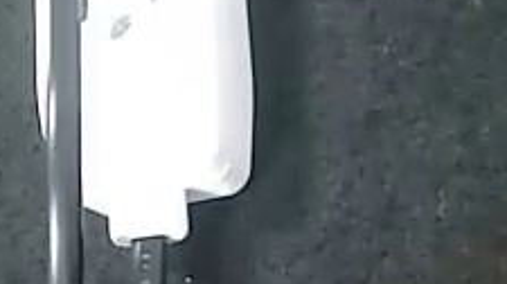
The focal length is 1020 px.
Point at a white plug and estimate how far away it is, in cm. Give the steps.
Location: (167, 98)
Edge pixels: (83, 54), (249, 53)
Span in pixels = √((249 − 83)² + (54 − 53)²) = 166 px
Real span ≈ 2.6 cm
Depth = focal length × real span ÷ span in pixels = 1020 × 2.6 ÷ 166 = 16.0 cm
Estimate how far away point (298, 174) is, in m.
0.16
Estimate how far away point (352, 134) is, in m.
0.16
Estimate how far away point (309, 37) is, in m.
0.16
